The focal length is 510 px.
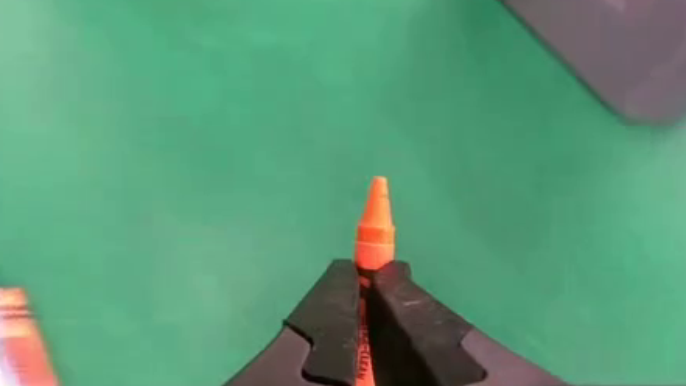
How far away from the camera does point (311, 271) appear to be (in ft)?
0.643

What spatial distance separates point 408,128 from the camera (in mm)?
206

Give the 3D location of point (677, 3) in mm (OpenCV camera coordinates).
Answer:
(86, -49, 134)

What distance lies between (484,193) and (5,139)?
21.2 cm

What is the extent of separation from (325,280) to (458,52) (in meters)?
0.149

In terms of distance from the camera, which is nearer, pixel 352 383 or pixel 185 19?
pixel 352 383

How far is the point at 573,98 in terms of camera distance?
0.664 ft

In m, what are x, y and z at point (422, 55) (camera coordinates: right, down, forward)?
(0.033, -0.057, 0.213)

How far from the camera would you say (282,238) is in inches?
7.88

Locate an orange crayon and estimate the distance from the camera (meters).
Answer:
[372,223], 0.106 meters

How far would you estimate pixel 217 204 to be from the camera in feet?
0.677

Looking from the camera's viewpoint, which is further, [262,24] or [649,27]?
[262,24]

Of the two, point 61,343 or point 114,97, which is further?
point 114,97

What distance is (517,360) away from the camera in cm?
6.7

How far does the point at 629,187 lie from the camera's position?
0.192 meters

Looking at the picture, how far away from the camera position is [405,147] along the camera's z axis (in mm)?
204

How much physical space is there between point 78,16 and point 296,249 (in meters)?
0.156
